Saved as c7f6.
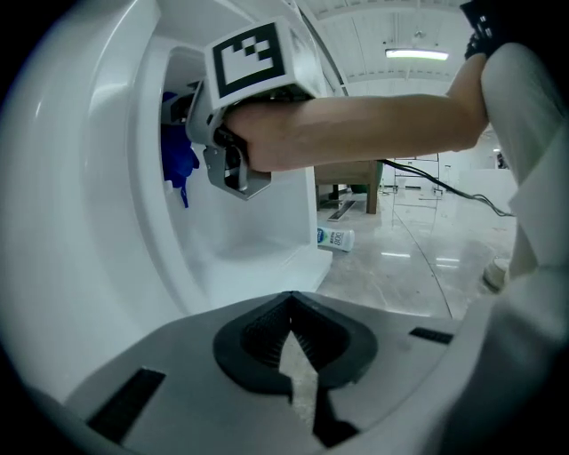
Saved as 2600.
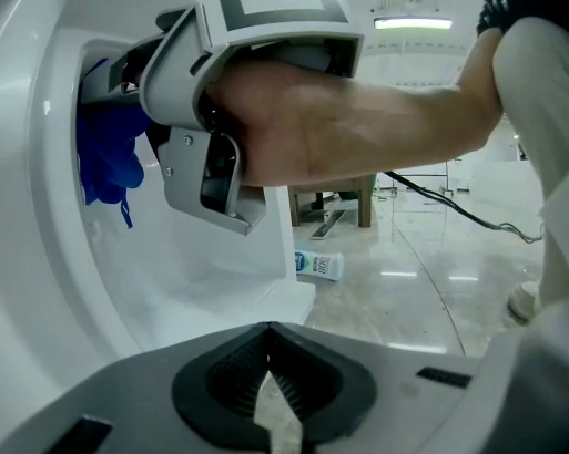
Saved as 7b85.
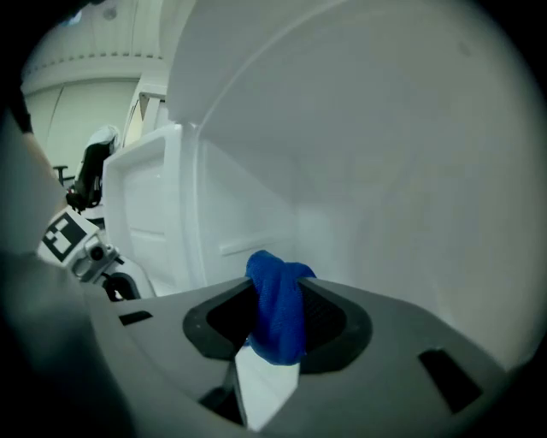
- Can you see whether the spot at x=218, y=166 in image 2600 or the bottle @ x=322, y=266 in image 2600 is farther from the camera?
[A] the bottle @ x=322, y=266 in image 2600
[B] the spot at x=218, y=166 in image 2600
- A
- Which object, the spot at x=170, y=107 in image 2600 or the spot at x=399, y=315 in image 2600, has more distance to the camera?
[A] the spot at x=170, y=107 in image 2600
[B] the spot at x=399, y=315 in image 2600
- B
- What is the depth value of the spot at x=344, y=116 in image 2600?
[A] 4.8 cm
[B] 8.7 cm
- B
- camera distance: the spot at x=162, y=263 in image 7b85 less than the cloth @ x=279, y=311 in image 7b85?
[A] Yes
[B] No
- B
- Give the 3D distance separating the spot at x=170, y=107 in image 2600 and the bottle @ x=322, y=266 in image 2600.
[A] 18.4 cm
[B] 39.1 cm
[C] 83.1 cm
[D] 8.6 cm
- B
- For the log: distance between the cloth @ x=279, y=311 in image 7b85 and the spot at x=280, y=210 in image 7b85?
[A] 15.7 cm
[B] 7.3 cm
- A
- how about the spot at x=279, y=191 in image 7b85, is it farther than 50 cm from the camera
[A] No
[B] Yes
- A
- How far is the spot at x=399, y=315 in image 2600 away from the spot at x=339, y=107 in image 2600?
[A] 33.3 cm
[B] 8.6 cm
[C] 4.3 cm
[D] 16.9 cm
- A
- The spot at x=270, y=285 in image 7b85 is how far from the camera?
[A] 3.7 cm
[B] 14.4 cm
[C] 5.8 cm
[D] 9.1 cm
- D
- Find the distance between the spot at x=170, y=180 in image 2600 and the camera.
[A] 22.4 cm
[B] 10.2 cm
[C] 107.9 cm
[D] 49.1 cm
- B
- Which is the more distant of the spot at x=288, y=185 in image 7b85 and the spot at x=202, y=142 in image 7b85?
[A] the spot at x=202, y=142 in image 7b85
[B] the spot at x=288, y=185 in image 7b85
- B
